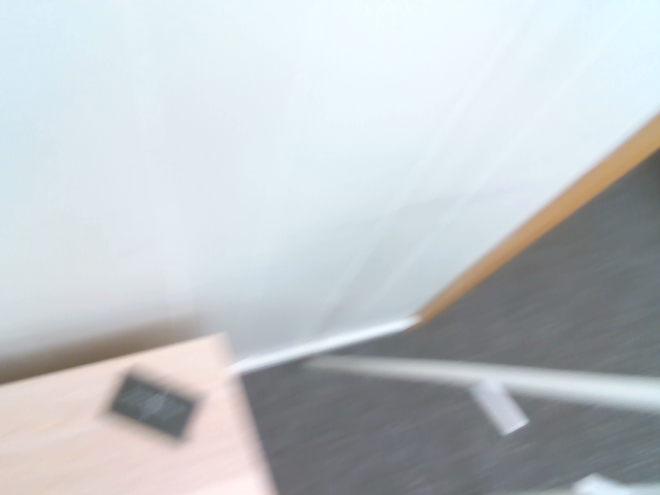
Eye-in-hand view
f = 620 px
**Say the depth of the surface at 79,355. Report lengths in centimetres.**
85.4 cm

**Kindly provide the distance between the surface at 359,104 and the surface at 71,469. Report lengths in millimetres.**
497 mm

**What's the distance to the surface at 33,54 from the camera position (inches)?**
13.4 in

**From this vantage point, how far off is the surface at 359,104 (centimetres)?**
48.8 cm

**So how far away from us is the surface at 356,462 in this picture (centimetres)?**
136.0 cm

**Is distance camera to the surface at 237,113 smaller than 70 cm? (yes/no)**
Yes

